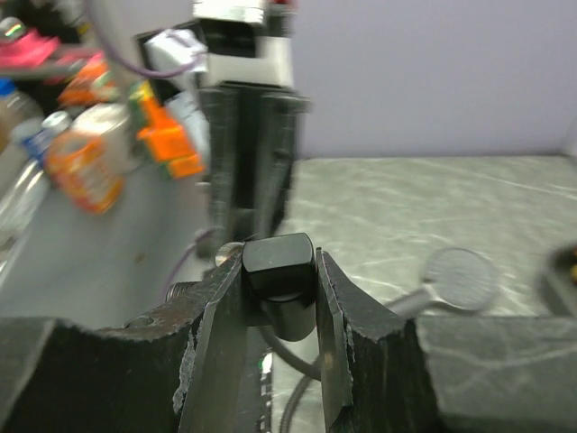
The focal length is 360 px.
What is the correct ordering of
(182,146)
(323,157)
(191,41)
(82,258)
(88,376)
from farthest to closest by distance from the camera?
(323,157), (182,146), (82,258), (191,41), (88,376)

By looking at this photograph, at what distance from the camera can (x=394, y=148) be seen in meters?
0.876

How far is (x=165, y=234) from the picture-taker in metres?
0.701

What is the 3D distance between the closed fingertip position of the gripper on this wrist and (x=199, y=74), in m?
0.329

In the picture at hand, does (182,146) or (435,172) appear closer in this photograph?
(182,146)

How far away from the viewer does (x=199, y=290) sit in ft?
0.323

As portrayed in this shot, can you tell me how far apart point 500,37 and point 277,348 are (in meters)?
0.709

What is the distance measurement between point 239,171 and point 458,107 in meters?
0.712

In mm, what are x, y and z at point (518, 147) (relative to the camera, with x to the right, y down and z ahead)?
(563, -169, 883)

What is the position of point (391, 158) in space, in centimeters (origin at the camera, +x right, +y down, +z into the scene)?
(23.4, -13.7, 85.9)

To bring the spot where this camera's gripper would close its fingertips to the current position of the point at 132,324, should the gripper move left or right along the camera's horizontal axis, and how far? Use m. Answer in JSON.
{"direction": "left", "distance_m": 0.029}

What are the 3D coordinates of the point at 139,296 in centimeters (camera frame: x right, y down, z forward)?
(-27.2, 14.2, 61.5)

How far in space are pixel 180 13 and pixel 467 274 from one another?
0.706 meters

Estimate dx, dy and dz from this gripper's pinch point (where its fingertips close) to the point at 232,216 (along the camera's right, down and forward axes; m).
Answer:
(-0.038, -0.018, 0.092)

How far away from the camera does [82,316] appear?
0.591 meters

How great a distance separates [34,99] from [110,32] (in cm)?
76.4

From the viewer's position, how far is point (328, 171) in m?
0.828

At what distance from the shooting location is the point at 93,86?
88.9cm

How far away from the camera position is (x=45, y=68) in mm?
1102

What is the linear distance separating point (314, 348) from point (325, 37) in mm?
565

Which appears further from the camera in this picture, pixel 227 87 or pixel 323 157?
pixel 323 157

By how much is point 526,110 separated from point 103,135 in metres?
0.936

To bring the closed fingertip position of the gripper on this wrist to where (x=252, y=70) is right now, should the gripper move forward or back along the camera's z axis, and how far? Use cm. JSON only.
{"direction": "forward", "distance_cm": 10.6}

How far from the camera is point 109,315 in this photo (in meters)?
0.592

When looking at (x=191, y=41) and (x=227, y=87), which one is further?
(x=191, y=41)

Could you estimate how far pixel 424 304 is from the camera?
60.2cm

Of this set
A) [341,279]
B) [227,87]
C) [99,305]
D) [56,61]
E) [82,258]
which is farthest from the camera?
[56,61]
